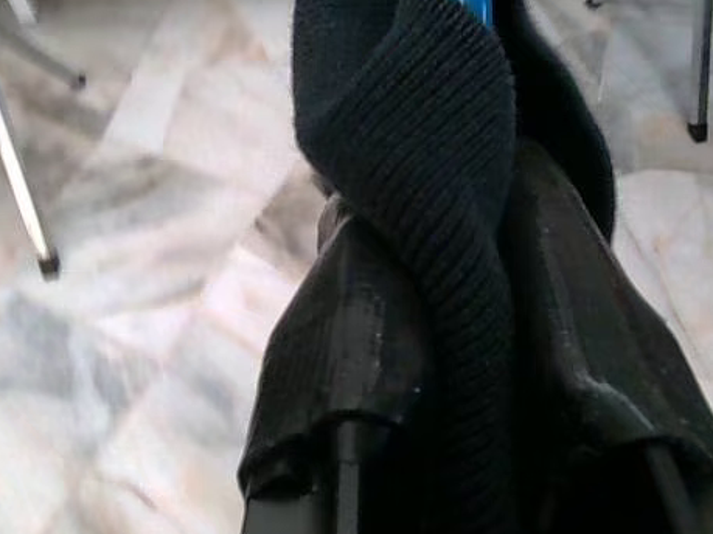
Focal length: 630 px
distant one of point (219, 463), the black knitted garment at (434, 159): Point (219, 463).
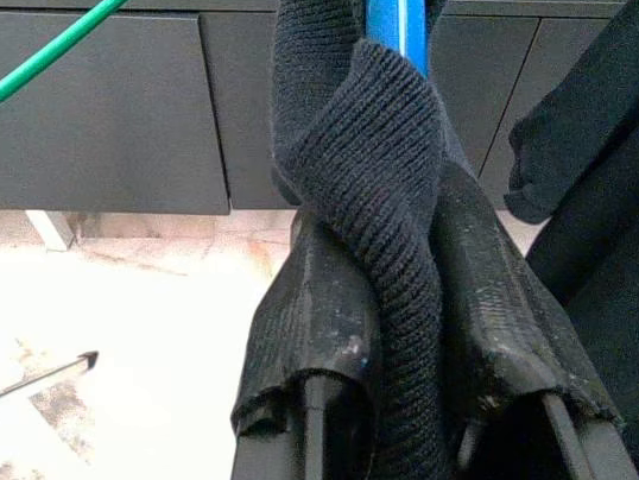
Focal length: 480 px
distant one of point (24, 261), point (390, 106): Point (24, 261).
